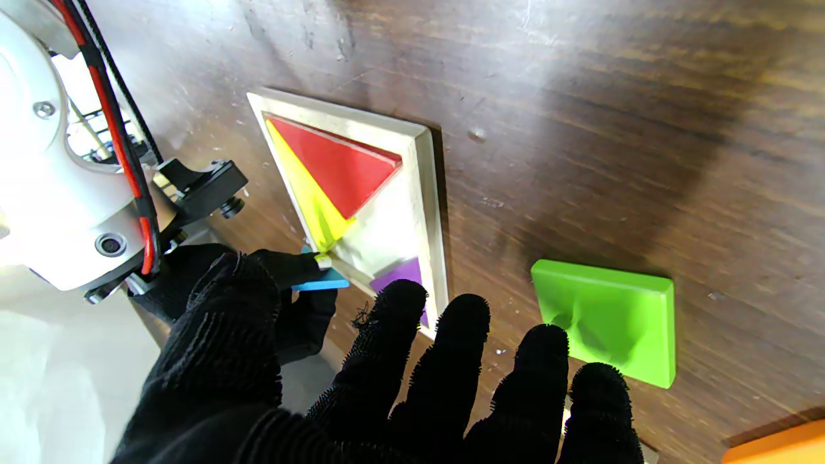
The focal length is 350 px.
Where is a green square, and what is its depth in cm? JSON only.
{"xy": [608, 305], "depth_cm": 13.1}
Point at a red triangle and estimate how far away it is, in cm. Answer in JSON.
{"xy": [350, 166], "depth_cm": 20.4}
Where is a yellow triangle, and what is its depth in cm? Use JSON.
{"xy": [327, 224], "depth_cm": 29.4}
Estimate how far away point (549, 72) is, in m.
0.106
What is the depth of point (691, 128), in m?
0.089
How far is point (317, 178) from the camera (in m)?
0.246
